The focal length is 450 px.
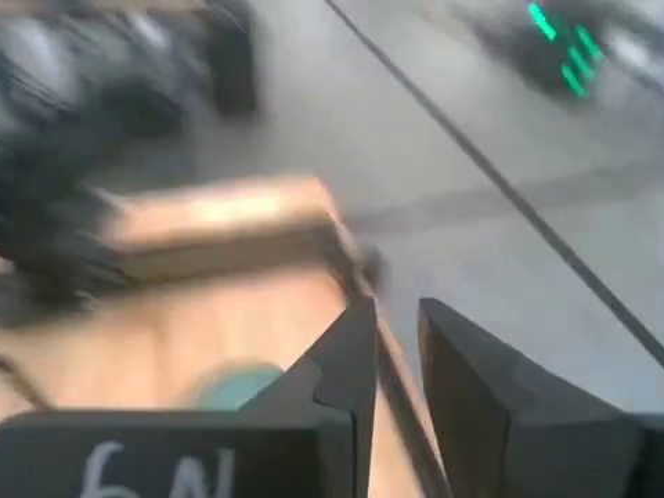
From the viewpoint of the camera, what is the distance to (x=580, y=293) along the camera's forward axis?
1.765m

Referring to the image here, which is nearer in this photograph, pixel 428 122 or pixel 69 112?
pixel 69 112

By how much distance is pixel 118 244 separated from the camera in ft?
2.040

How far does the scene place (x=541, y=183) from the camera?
223.7cm

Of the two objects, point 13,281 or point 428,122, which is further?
point 428,122

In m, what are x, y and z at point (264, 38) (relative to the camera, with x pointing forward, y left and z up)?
(3.340, 0.496, 1.569)

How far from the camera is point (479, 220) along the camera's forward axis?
2053 millimetres

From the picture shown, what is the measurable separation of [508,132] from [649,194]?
0.793m

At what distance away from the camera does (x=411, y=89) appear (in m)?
2.922

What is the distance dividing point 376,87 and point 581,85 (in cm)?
136.4

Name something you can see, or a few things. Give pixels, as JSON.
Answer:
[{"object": "tumbler", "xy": [233, 388]}]

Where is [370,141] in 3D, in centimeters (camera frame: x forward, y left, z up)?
(246.4, -21.1, 58.9)

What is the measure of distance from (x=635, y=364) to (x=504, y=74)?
2252mm

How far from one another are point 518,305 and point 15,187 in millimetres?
1643

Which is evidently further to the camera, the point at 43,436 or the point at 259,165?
the point at 259,165

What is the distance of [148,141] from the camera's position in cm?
64.7

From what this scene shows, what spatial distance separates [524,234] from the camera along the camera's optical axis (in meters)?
1.998

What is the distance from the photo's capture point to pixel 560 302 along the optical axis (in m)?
1.731
